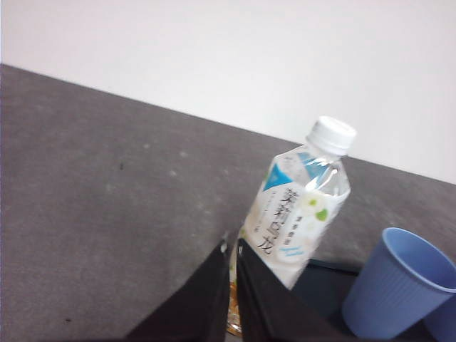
<question>To list the blue cup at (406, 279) after the bottle at (304, 189) when naming things across the image from one edge to the other, which edge, right or left, do you begin at?</question>
<answer>Left</answer>
<question>With y measured downward from the top of the image, whose center has the higher y number, the blue cup or the bottle at (304, 189)?</question>
<answer>The blue cup</answer>
<question>Sweeping a sheet leftward across the whole view, which ends up covered last: the blue cup or the bottle at (304, 189)?</question>
<answer>The bottle</answer>
<question>Sweeping upward from the bottom border of the picture, would the bottle at (304, 189) be reached after the blue cup?</question>
<answer>Yes</answer>
